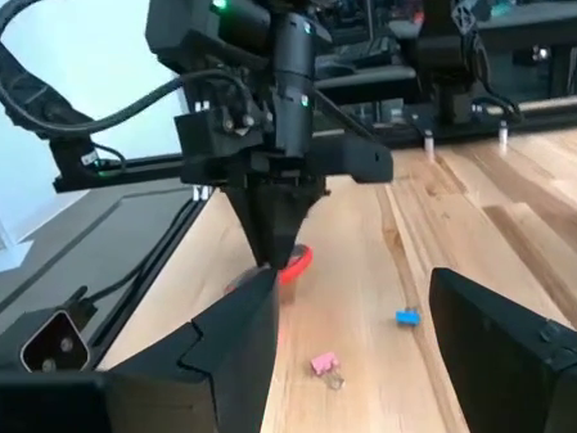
Query: What's the distance from my viewpoint to the surface at column 319, row 154? Answer in a sentence.
Result: I'd say 29 centimetres.
Query: What's the depth to the surface at column 392, row 411? Answer in a sentence.
Result: It's 22 centimetres away.
Query: How much farther from the camera is the surface at column 138, row 81 than the surface at column 354, row 296? Tell me briefly.
Result: 300 centimetres behind.
Query: Which is farther from the spot the photo was taken from, the surface at column 85, row 347 or the surface at column 419, row 179? Answer in a sentence.
Result: The farther one is the surface at column 419, row 179.
Query: How far off is the surface at column 192, row 147 from whoever took this picture? Answer in a sentence.
Result: I'd estimate 29 centimetres.
